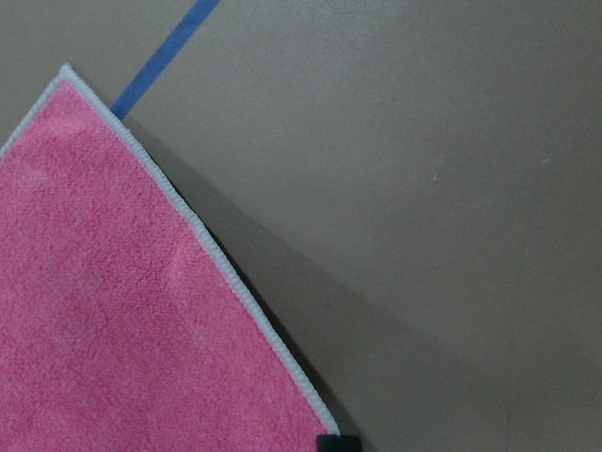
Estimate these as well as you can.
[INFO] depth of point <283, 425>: 18 cm.
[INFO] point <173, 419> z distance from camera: 19 cm.
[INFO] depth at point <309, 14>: 20 cm.
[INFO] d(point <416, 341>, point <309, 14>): 15 cm.
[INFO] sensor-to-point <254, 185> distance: 21 cm.
